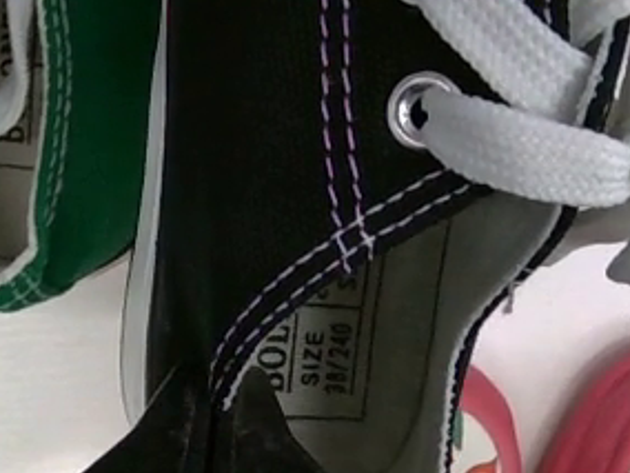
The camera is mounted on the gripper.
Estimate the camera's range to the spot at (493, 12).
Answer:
11.1 cm or so.
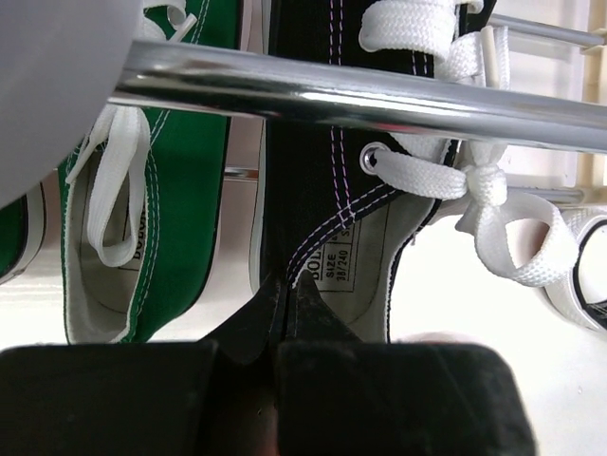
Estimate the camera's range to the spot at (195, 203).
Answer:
16.6 cm or so.
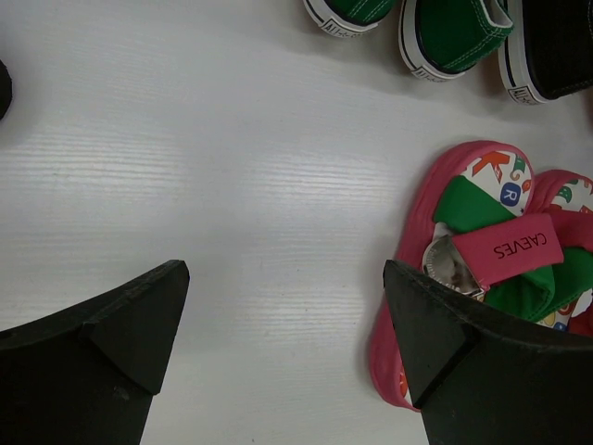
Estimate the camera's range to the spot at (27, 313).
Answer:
24.0 cm or so.
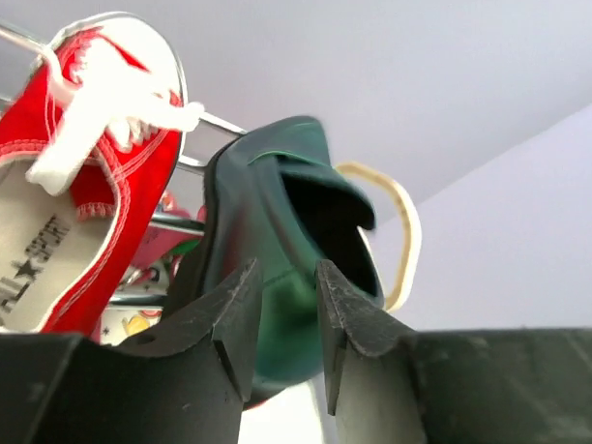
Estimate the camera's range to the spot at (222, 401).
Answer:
7.6 cm or so.
